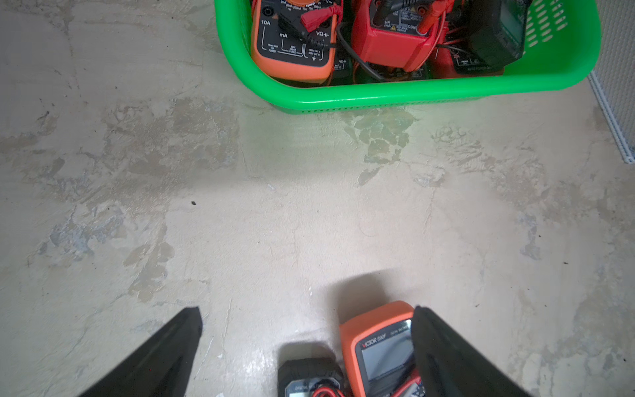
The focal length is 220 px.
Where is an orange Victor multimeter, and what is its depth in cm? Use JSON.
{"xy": [292, 58], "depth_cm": 18.4}
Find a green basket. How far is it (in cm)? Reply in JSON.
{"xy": [559, 60], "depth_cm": 23.9}
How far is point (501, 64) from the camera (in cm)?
24.2
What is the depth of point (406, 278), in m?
0.26
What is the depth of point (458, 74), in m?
0.26
